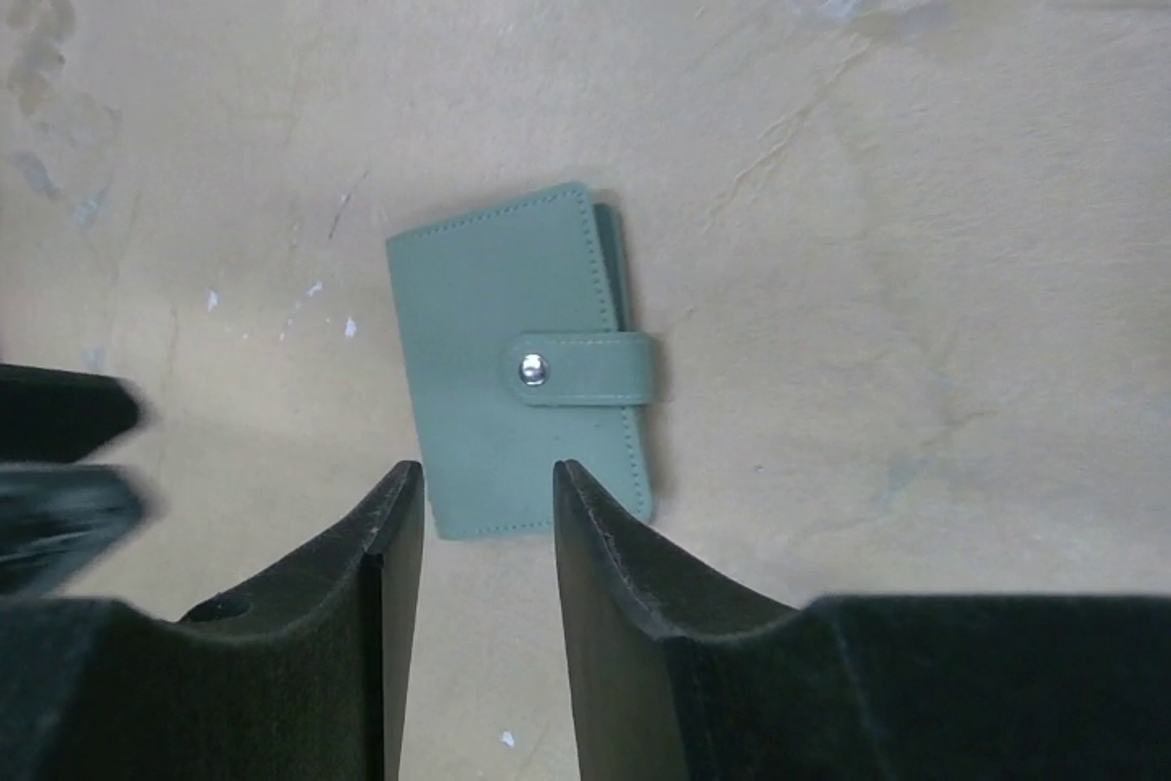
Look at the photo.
Prompt: Teleop here, how wide is the card holder at pixel column 526, row 357 so I can set the jaws (inches)? Format: JSON
Response: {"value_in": 3.2}

